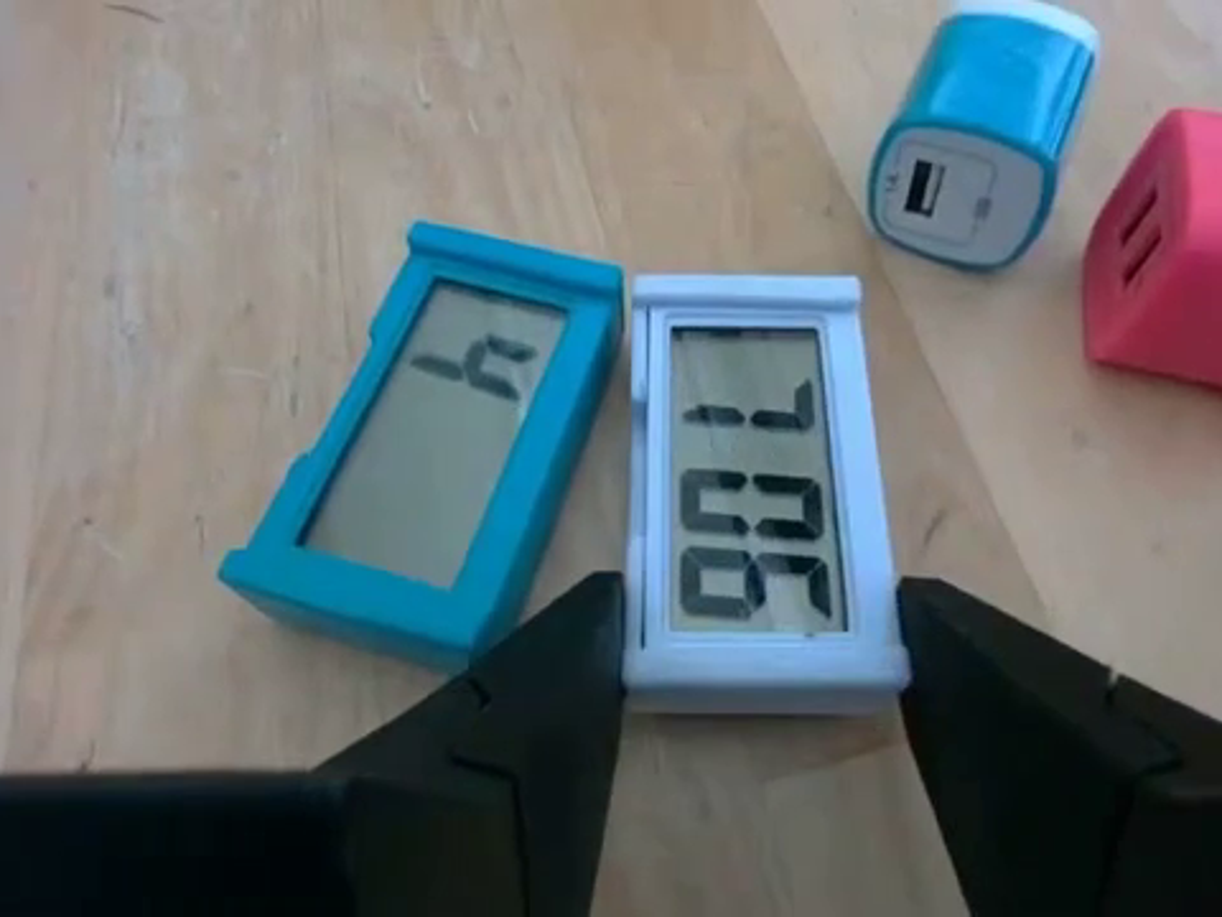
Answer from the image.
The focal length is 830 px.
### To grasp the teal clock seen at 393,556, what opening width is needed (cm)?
3.4

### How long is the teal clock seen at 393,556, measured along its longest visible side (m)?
0.061

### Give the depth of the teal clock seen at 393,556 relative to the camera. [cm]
10.7

